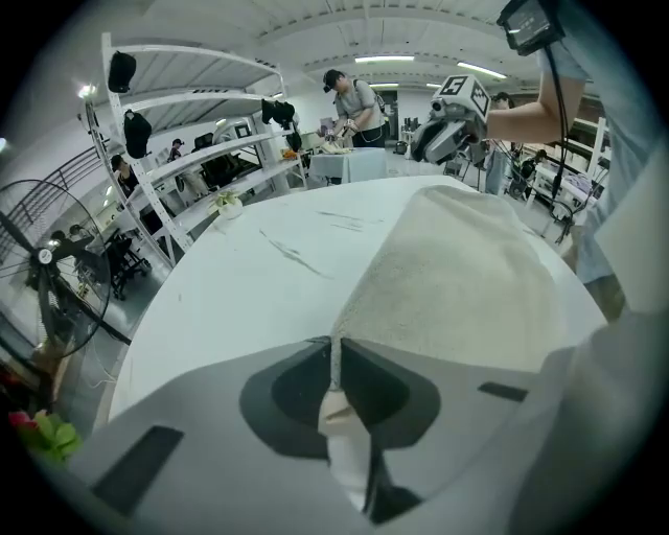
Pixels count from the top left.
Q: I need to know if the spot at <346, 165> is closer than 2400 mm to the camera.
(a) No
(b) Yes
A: b
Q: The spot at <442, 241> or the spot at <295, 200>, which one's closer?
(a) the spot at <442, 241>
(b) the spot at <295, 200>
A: a
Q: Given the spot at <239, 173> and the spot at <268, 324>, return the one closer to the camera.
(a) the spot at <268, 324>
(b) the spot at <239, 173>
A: a
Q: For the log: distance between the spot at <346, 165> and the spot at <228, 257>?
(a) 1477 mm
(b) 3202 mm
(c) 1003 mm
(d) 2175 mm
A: a
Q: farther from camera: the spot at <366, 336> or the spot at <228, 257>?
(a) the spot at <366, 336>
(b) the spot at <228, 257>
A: b
